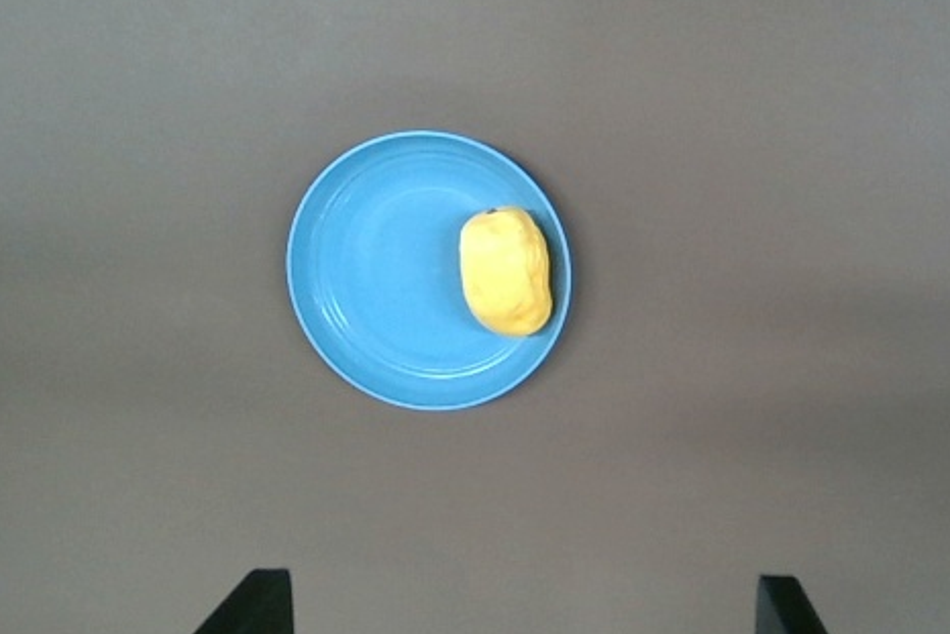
Would you say the blue plate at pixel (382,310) is less than 80 centimetres from the gripper's fingertips? Answer: yep
Would you say the yellow potato is less than 20 centimetres from the gripper's fingertips? Answer: nope
